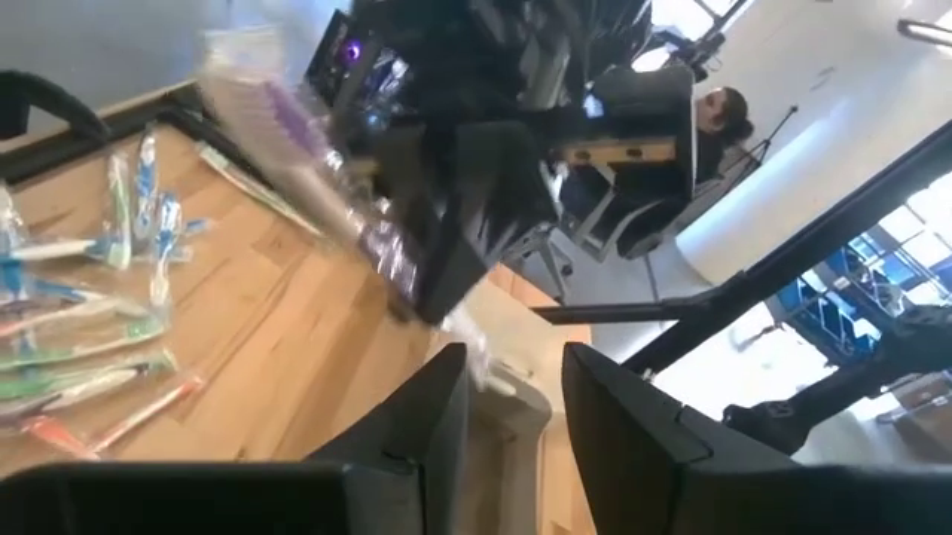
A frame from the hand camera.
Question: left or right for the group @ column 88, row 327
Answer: left

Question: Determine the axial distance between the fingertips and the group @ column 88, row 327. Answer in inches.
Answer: 9.8 in

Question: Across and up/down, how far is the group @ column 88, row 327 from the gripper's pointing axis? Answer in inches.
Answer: left 12.9 in / down 4.7 in

